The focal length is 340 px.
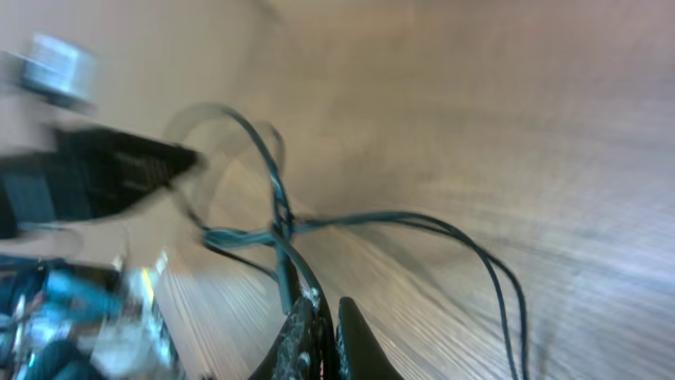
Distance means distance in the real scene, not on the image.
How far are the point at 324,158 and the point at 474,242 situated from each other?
0.296 meters

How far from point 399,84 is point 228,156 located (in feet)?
1.601

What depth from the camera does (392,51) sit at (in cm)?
55.4

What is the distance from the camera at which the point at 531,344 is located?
1.024 feet

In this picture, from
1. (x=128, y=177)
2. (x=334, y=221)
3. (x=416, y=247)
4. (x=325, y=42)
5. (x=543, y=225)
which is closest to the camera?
(x=128, y=177)

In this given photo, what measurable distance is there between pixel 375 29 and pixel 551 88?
1.081 feet

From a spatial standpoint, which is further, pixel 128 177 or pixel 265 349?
pixel 265 349

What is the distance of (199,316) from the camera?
71.8 cm

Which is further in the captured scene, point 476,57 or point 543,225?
point 476,57

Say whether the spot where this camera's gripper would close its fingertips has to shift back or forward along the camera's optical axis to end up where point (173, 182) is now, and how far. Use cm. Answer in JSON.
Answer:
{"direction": "forward", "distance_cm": 19.6}

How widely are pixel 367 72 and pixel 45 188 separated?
1.554ft

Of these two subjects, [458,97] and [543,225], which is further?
[458,97]

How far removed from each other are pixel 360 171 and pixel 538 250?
0.265 metres

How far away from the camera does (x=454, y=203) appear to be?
0.405 metres

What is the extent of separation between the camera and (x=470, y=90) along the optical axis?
0.434 meters

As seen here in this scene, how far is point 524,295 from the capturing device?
1.075 feet

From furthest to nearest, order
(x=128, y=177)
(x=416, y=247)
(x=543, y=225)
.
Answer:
(x=416, y=247), (x=543, y=225), (x=128, y=177)

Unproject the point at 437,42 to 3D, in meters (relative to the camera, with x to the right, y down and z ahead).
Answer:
(0.149, -0.211, 0.494)

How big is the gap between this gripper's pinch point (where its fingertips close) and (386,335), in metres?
0.356

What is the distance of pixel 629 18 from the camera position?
0.336 m

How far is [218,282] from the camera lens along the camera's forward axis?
2.313 ft

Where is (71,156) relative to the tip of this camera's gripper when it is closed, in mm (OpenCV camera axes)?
(-184, -57, 142)

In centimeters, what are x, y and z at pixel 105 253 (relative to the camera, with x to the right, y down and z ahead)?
(-55.9, 16.0, 83.1)

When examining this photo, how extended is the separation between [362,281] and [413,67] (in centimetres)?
32.1

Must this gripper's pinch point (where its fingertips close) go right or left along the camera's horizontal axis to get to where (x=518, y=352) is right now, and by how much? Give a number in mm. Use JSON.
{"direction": "right", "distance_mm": 172}

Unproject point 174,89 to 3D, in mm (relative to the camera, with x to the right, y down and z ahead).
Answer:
(-388, -240, 826)

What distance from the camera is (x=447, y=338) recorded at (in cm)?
36.5
